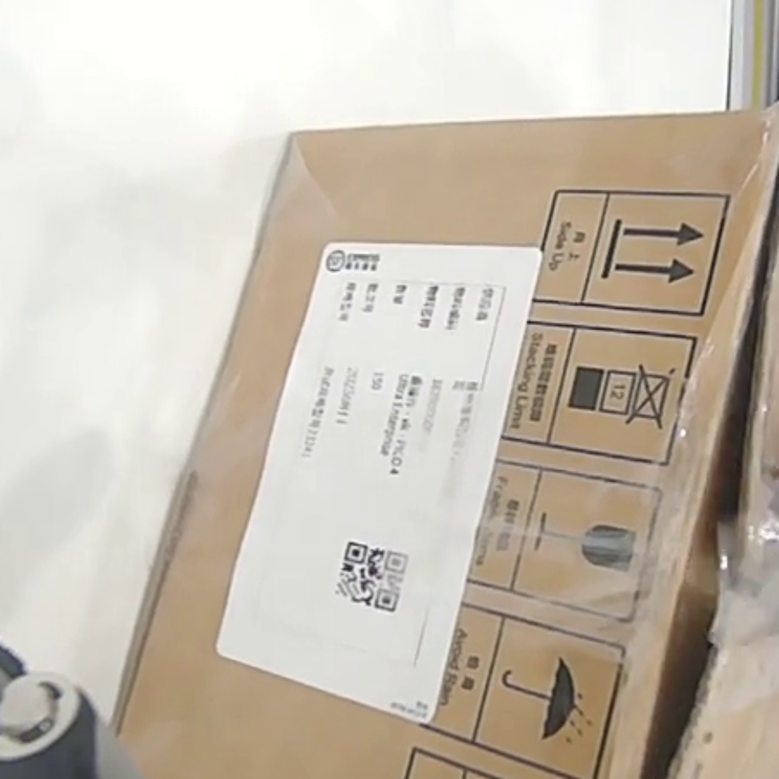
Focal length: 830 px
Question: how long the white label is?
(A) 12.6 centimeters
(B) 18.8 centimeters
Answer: (A) 12.6 centimeters

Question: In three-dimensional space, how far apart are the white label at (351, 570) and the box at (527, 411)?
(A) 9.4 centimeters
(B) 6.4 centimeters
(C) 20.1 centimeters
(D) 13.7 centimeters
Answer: (B) 6.4 centimeters

